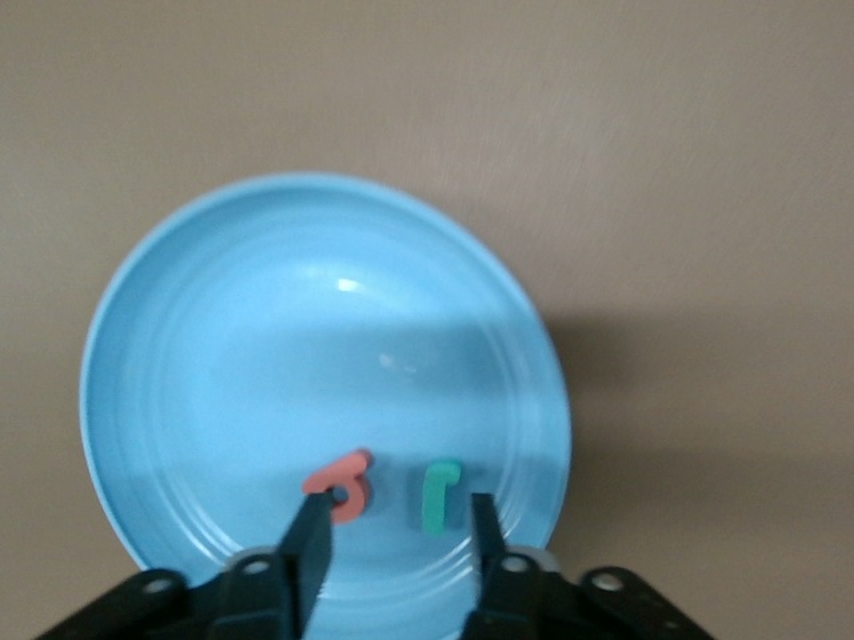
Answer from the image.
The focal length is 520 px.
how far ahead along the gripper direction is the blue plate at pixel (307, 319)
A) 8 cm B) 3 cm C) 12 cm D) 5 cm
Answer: D) 5 cm
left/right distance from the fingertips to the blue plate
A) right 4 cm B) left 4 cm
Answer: B) left 4 cm
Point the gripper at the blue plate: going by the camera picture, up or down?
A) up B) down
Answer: A) up
